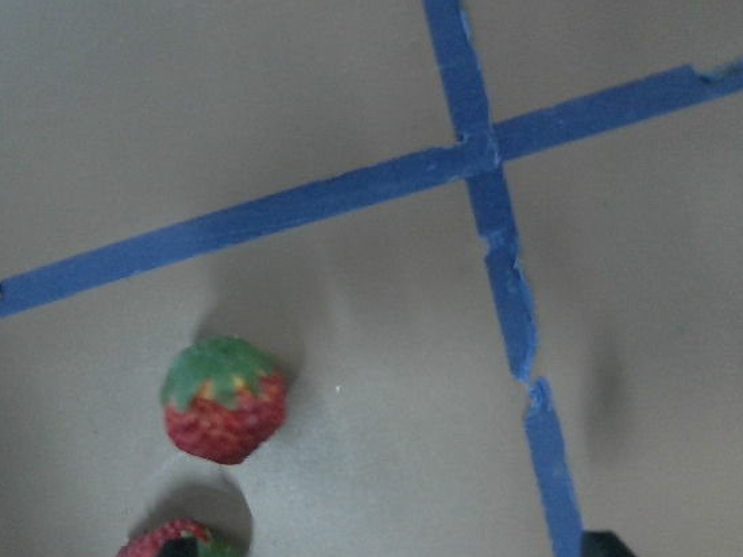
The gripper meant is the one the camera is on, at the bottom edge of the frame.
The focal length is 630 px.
| the strawberry at x=223, y=390 left/right of gripper | left |
| the strawberry at x=223, y=390 above/below tool axis (wrist cam) | 4 cm up |
| sensor-to-strawberry at x=223, y=390 distance | 16 cm |
